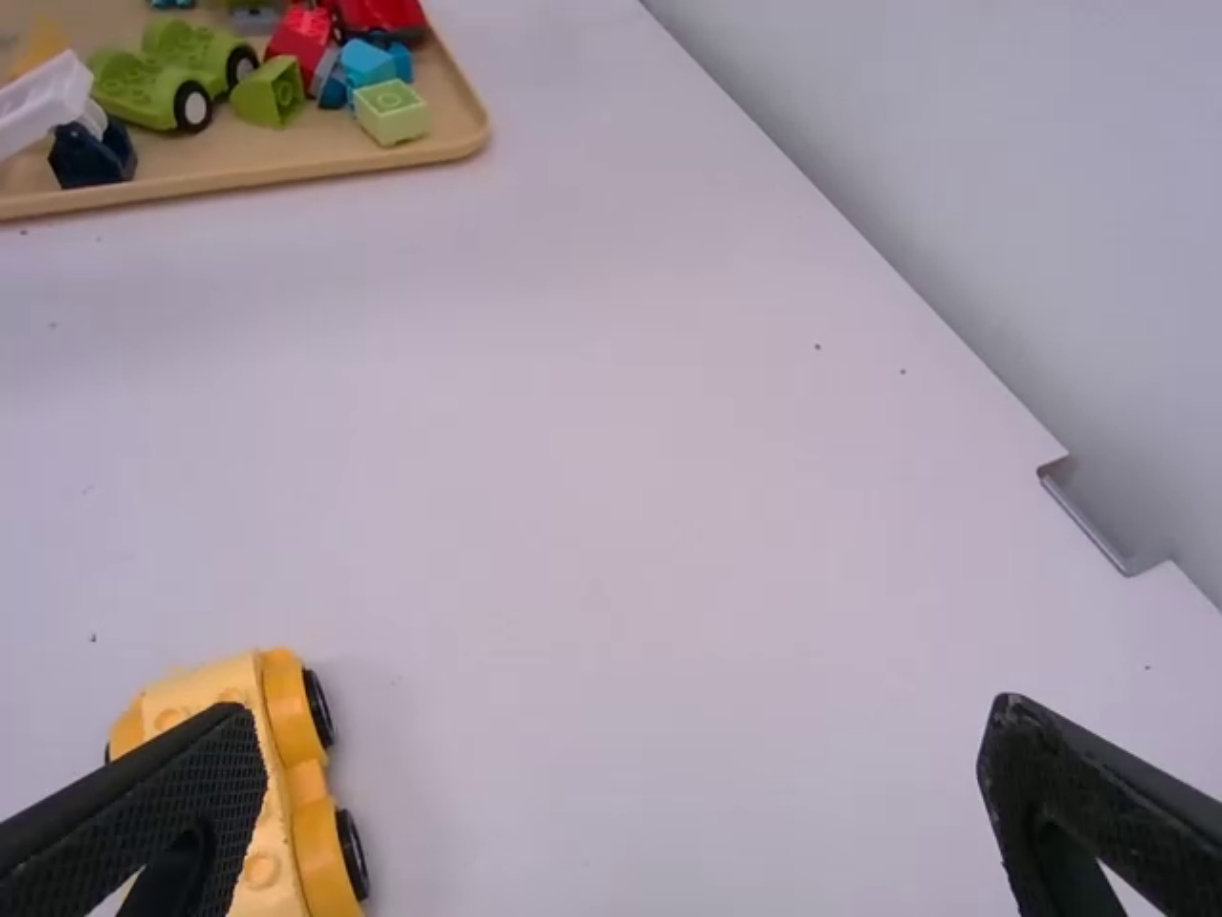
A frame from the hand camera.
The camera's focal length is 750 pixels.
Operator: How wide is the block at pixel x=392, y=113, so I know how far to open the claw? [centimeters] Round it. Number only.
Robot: 4
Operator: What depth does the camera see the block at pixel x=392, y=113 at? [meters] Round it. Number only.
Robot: 0.44
